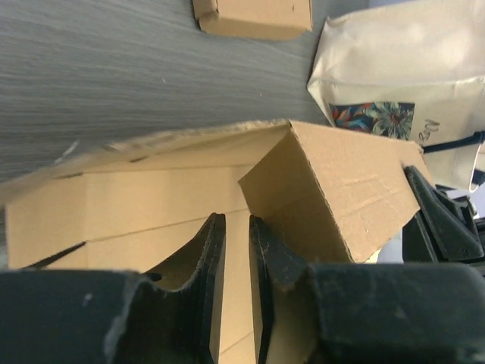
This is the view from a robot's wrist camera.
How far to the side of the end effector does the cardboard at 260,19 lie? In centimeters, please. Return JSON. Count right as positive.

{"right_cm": 2.5}

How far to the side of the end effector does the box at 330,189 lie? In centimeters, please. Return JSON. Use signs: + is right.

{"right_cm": 3.7}

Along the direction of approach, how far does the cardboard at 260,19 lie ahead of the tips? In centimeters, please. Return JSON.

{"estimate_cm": 27.5}

